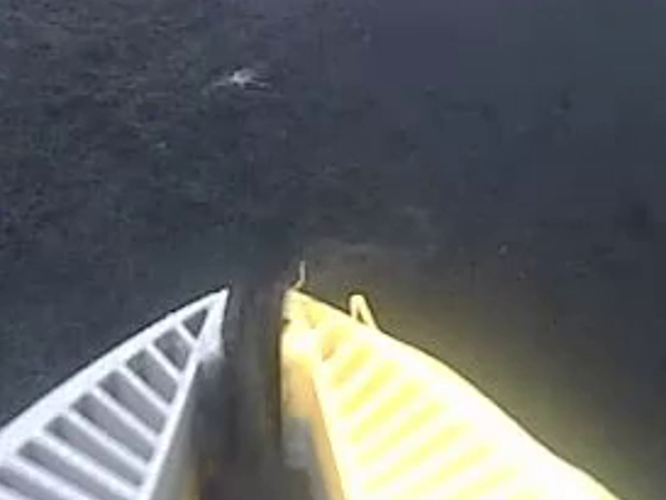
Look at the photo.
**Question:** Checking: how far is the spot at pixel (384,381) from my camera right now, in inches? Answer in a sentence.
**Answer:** The spot at pixel (384,381) lies at roughly 4.7 in from the camera.

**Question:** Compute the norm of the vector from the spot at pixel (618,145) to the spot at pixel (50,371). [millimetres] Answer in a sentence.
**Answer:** The spot at pixel (618,145) and the spot at pixel (50,371) sit about 167 mm from each other.

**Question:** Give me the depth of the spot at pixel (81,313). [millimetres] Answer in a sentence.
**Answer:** Looking through the camera, the spot at pixel (81,313) is about 227 mm away.

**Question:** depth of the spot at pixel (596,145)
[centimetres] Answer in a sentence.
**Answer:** The spot at pixel (596,145) is at a depth of 30.2 cm.

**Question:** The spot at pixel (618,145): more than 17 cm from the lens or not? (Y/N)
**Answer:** Y

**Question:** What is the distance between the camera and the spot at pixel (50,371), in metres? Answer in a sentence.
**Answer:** Relative to the camera, the spot at pixel (50,371) sits at a depth of 0.218 m.

